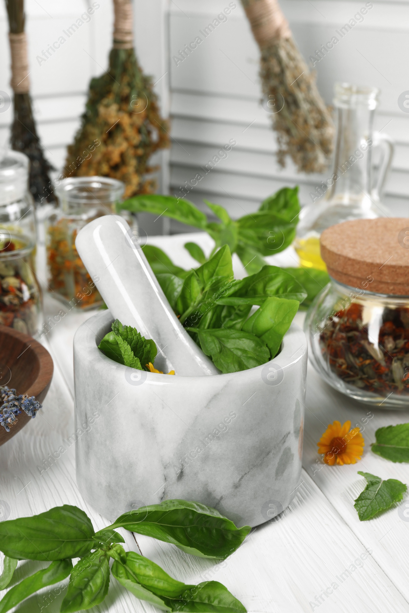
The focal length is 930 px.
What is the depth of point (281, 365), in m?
0.50
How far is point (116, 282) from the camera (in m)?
0.53
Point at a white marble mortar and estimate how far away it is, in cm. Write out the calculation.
Pixel: (189, 432)
Edge pixels: (75, 423), (302, 441)
Size in pixels = sqrt((302 - 75)^2 + (441 - 423)^2) = 228 px
Physical size ≈ 12.0 cm
Distance = focal length * physical size / size in pixels = 930 * 12.0 / 228 = 48.9 cm
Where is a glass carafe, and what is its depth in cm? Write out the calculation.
Pixel: (346, 173)
Edge pixels: (316, 267), (373, 89)
Size in pixels = sqrt((373 - 316)^2 + (267 - 89)^2) = 187 px
Physical size ≈ 15.4 cm
Distance = focal length * physical size / size in pixels = 930 * 15.4 / 187 = 76.6 cm
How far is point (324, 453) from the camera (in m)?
0.57
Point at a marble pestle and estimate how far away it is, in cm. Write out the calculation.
Pixel: (138, 293)
Edge pixels: (88, 224), (194, 374)
Size in pixels = sqrt((194 - 88)^2 + (374 - 224)^2) = 184 px
Physical size ≈ 10.5 cm
Distance = focal length * physical size / size in pixels = 930 * 10.5 / 184 = 53.1 cm
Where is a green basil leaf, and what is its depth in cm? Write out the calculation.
Pixel: (186, 528)
Edge pixels: (121, 515), (243, 539)
Size in pixels = sqrt((243 - 121)^2 + (539 - 515)^2) = 124 px
Physical size ≈ 6.4 cm
Distance = focal length * physical size / size in pixels = 930 * 6.4 / 124 = 48.0 cm
